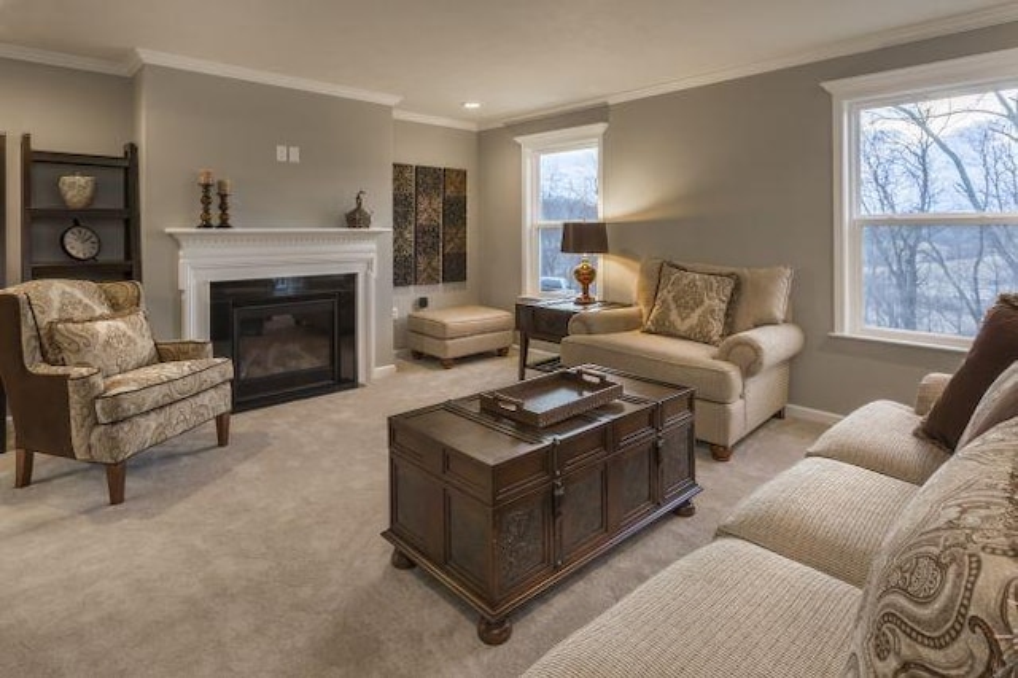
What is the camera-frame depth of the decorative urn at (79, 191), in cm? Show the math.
Edges: (57, 187), (96, 187)
Actual span across the view ≈ 24.0 cm
Apparent span = 96 - 57 = 39 px
Focal length ≈ 610 px
Distance from the camera = focal length * actual span / apparent span = 610 * 24.0 / 39 = 375.4 cm
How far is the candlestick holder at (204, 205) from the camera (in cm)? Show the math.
Edges: (205, 181), (205, 228)
Actual span across the view ≈ 31.0 cm
Apparent span = 228 - 181 = 47 px
Distance from the camera = focal length * actual span / apparent span = 610 * 31.0 / 47 = 402.3 cm
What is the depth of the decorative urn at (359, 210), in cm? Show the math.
Edges: (359, 190), (359, 229)
Actual span across the view ≈ 31.0 cm
Apparent span = 229 - 190 = 39 px
Distance from the camera = focal length * actual span / apparent span = 610 * 31.0 / 39 = 484.9 cm
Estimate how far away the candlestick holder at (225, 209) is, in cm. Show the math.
Edges: (224, 190), (224, 228)
Actual span across the view ≈ 25.6 cm
Apparent span = 228 - 190 = 38 px
Distance from the camera = focal length * actual span / apparent span = 610 * 25.6 / 38 = 410.9 cm
